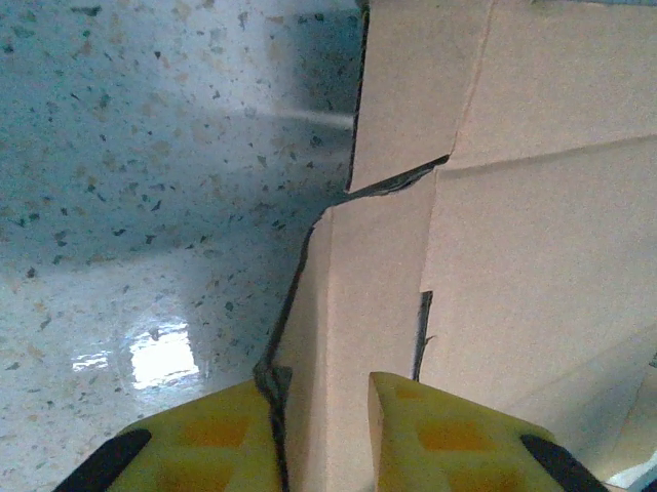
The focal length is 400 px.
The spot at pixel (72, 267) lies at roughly 3.8 inches from the camera.
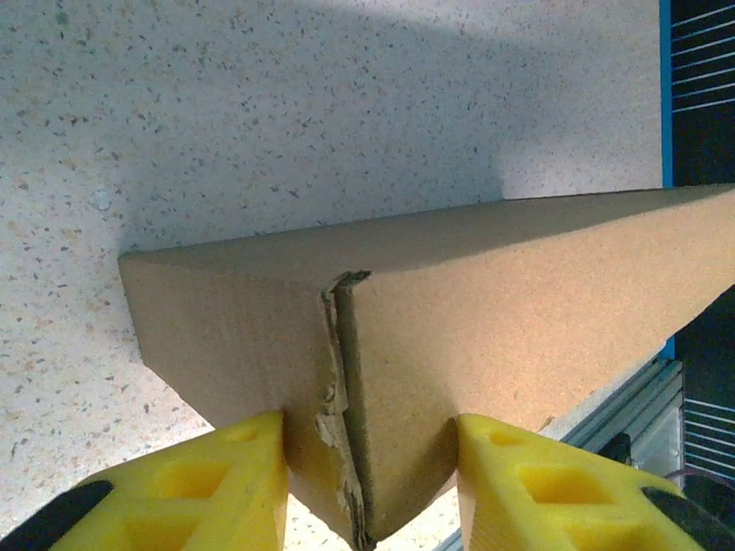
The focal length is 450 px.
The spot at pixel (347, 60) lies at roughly 10.3 inches from the camera.
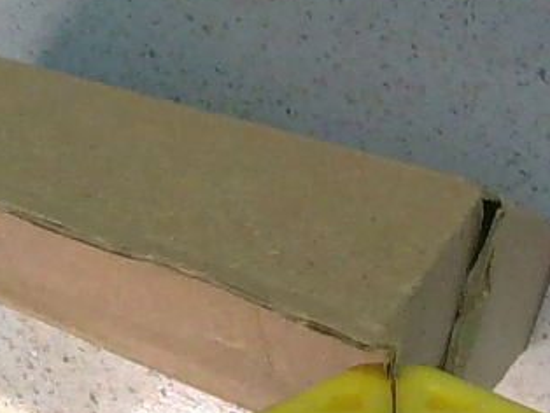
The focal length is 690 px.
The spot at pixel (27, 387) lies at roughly 14.3 inches from the camera.
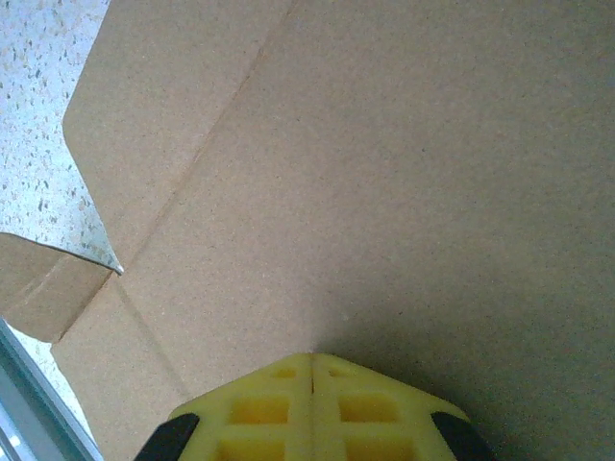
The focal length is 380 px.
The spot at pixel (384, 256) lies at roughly 3.4 inches from the camera.
